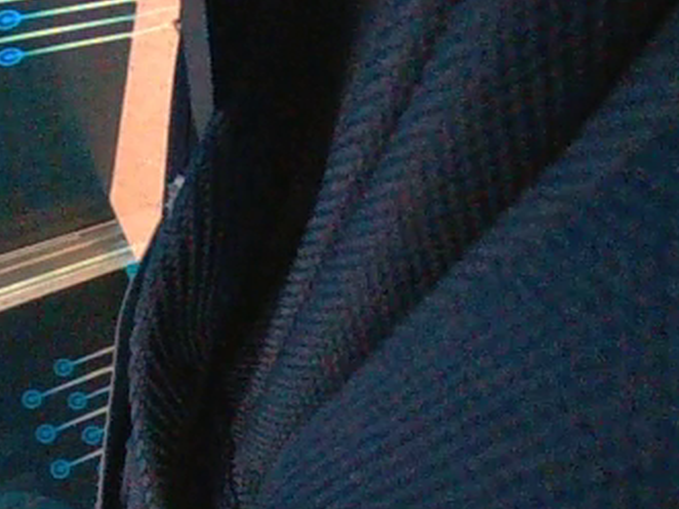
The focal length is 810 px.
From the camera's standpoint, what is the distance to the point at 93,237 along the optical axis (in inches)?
31.96

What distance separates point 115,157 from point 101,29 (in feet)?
0.575

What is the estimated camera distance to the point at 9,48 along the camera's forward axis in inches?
20.14

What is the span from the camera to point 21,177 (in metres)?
0.661

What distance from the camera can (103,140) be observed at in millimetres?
665

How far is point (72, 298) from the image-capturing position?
31.90 inches

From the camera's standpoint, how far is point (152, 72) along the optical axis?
0.549m

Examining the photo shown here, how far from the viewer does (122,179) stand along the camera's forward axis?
0.709 meters

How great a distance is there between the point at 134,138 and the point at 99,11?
135 mm

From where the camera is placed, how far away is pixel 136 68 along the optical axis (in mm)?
577

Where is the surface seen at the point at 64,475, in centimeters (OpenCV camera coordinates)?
(-26.1, 21.0, 74.2)

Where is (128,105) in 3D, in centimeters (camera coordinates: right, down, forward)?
(-16.5, -11.6, 62.1)

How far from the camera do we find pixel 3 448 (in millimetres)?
733

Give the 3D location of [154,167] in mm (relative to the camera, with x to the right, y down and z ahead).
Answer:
(-143, -67, 615)
